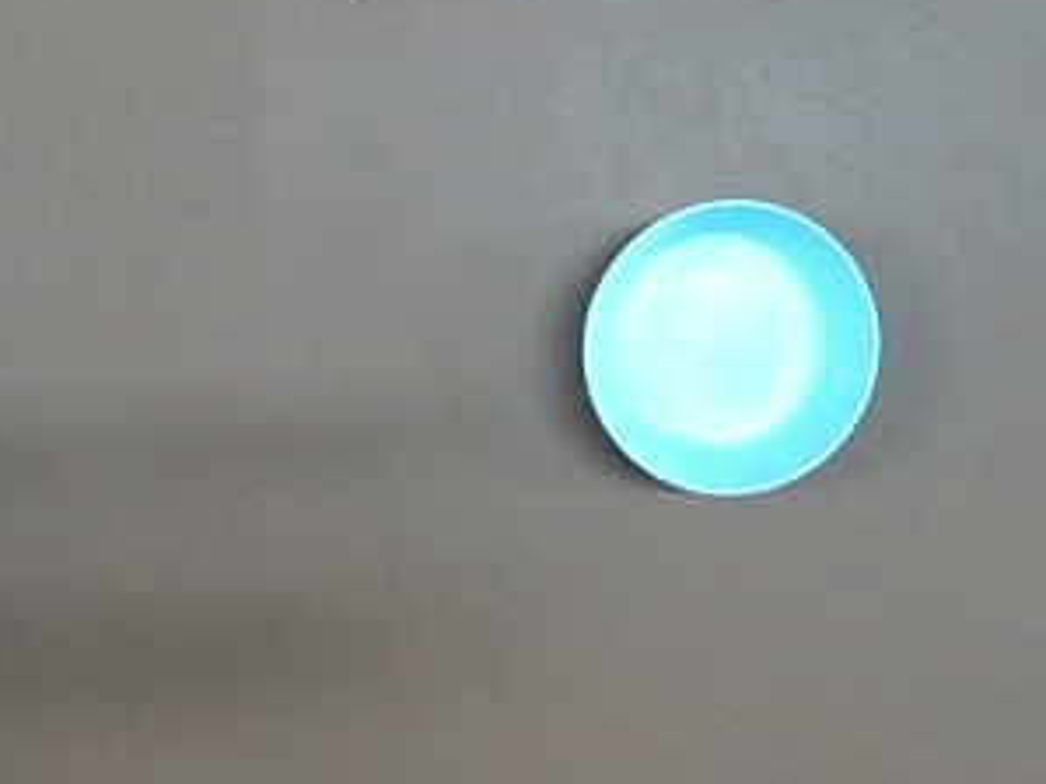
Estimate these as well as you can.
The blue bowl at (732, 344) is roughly 12.4cm across.
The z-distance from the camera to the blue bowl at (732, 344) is 58.5cm.
